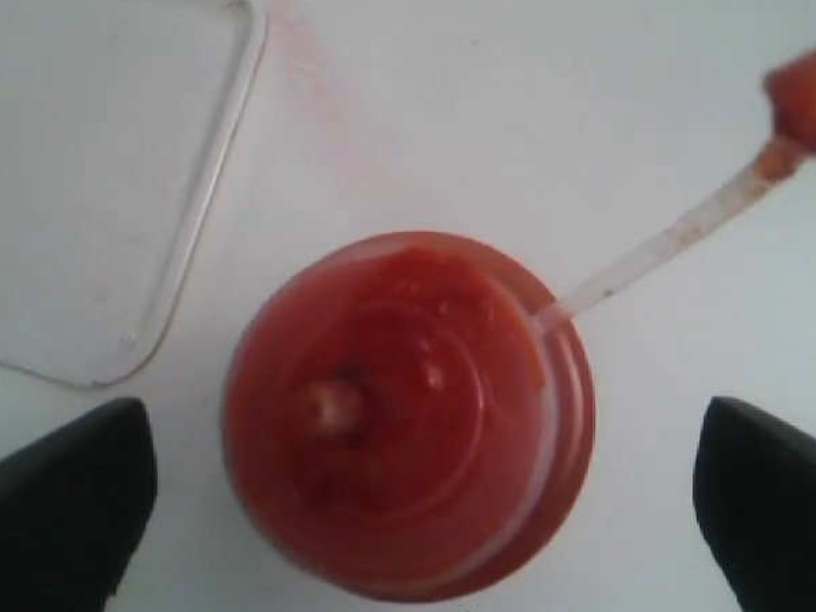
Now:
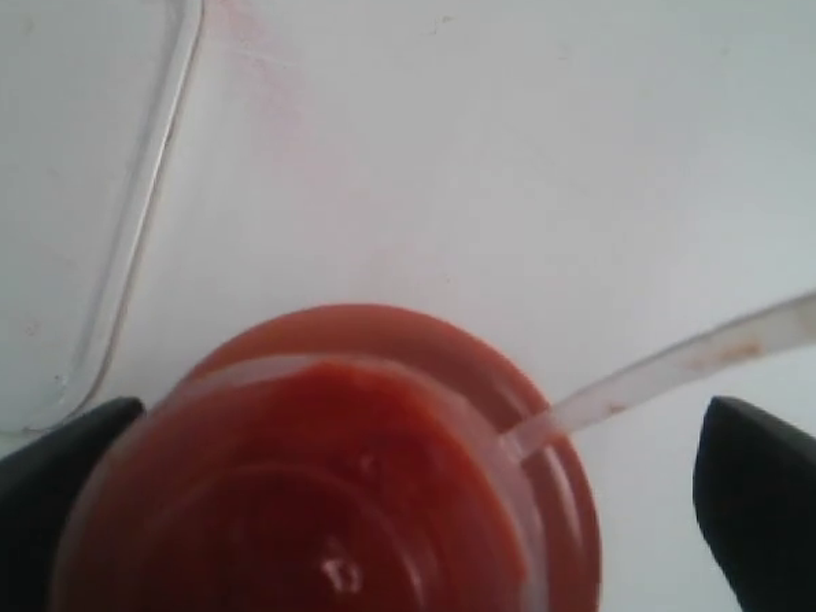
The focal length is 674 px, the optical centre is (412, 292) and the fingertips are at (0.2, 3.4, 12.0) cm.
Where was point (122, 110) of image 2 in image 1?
[192, 110]
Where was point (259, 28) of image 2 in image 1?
[314, 44]
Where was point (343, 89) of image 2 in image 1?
[383, 98]
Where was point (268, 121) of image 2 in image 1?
[317, 124]
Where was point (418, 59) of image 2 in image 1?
[449, 72]
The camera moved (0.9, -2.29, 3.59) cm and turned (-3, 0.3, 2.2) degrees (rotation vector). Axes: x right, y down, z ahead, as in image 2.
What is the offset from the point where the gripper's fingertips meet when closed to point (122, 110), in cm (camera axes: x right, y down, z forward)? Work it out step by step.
In image 1: (192, 110)
Lens distortion: small
Without the rotation = (192, 110) rotated by (3, -0.3, -2.2) degrees = (177, 80)
Disparity in x = 177 − 122 = 55 px
Pixels from centre = 177 − 412 = -235 px
Depth = (focal length × move right − pixels from centre × move ahead) ÷ disparity = (674 × 0.9 − (-235) × 3.59) ÷ 55 = (606.6 − (-843.65)) ÷ 55 = 1450.25 ÷ 55 = 26.4 cm
Right of the camera ≈ -11.2 cm
Down from the camera ≈ -7.0 cm
From the fingertips = (right, down, depth) − fingertips = (-11.2, -7.0, 26.4) − (0.2, 3.4, 12.0) = (-11.4, -10.4, 14.4) cm
Is that point where the fingertips would close? no
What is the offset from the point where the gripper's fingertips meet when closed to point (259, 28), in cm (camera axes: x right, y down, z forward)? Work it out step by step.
In image 1: (314, 44)
Lens distortion: small
Without the rotation = (314, 44) rotated by (3, -0.3, -2.2) degrees = (298, 7)
Disparity in x = 298 − 259 = 39 px
Pixels from centre = 298 − 412 = -114 px
Depth = (focal length × move right − pixels from centre × move ahead) ÷ disparity = (674 × 0.9 − (-114) × 3.59) ÷ 39 = (606.6 − (-409.26)) ÷ 39 = 1015.86 ÷ 39 = 26.0 cm
Right of the camera = (x − centre x) × depth ÷ focal length = (259 − 412) × 26.0 ÷ 674 = -5.9 cm
Down from the camera = (y − centre y) × depth ÷ focal length = (28 − 292) × 26.0 ÷ 674 = -10.2 cm
From the fingertips = (right, down, depth) − fingertips = (-5.9, -10.2, 26.0) − (0.2, 3.4, 12.0) = (-6.1, -13.6, 14.0) cm
Is that point where the fingertips would close? no
